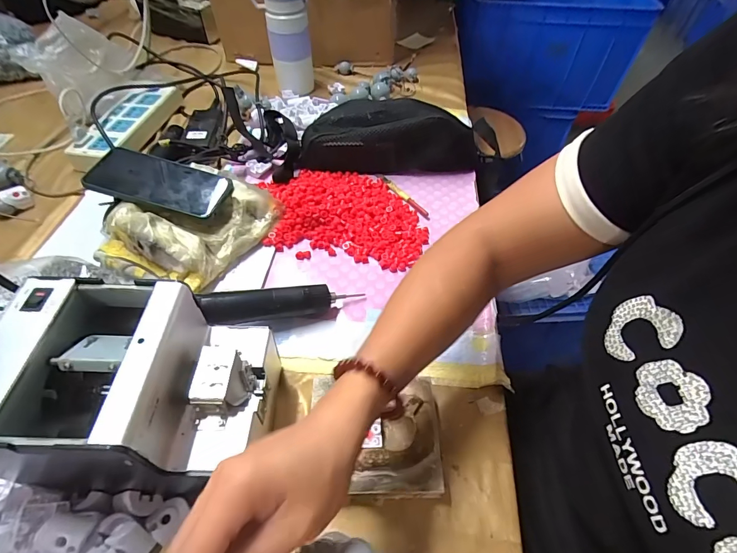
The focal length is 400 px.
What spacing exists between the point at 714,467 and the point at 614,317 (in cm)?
7.9

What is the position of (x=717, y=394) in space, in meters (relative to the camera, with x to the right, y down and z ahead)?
(0.158, 0.054, 0.180)

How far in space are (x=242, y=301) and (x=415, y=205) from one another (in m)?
0.295

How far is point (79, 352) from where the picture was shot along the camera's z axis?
0.294 meters

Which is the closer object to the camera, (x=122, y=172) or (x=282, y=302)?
(x=282, y=302)

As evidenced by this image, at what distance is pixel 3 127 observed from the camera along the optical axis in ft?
2.732

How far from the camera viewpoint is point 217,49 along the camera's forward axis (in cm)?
108.3

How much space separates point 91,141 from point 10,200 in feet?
0.501

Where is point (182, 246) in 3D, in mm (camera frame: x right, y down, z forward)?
(-222, -36, 473)

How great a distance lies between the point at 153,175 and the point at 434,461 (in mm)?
490

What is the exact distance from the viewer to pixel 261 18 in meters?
0.830

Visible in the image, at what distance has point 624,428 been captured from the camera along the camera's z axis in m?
0.209

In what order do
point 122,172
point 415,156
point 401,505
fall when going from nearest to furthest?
point 401,505 → point 122,172 → point 415,156

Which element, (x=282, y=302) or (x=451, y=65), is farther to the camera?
(x=451, y=65)

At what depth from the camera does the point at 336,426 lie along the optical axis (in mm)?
228

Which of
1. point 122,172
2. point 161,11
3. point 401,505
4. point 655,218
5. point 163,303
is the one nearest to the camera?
point 655,218

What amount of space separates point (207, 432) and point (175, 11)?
1.291 metres

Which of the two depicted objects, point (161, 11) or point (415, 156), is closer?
point (415, 156)

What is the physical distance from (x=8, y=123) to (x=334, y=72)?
2.282 ft

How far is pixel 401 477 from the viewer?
1.096 ft

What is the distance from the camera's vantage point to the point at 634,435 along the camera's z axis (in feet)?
0.667

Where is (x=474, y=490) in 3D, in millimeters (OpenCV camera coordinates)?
(94, 190, 352)

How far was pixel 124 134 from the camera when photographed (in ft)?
2.330
